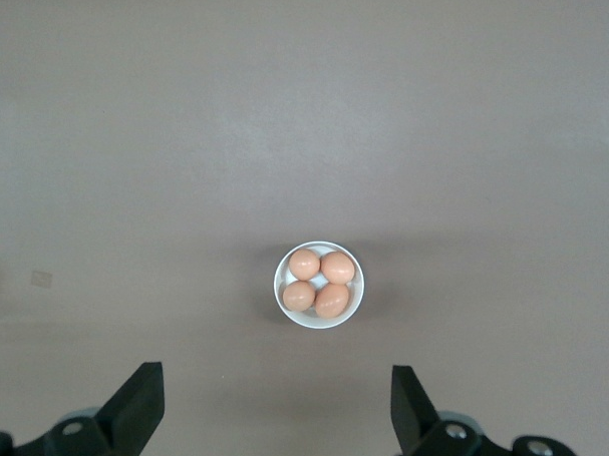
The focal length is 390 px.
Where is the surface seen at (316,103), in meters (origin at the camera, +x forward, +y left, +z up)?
(0.535, -0.017, 0.171)

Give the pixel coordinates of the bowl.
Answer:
(319, 285)

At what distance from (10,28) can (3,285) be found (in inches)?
14.29

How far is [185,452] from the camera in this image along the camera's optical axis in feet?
1.962

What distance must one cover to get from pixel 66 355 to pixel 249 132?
434mm

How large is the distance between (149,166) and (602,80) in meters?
0.636

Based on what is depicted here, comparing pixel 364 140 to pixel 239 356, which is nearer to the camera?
pixel 364 140

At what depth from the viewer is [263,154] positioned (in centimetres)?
54.4

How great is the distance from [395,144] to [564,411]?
47.8cm

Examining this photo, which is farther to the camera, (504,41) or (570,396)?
(570,396)

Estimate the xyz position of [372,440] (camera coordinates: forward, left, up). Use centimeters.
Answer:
(59.0, -10.5, -32.8)

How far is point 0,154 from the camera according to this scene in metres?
0.551

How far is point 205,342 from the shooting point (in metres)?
0.577

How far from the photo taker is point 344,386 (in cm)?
58.1

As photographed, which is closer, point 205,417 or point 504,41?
point 504,41

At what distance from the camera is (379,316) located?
1.863ft

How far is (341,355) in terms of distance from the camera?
576 millimetres

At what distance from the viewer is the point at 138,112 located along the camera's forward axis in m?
0.541
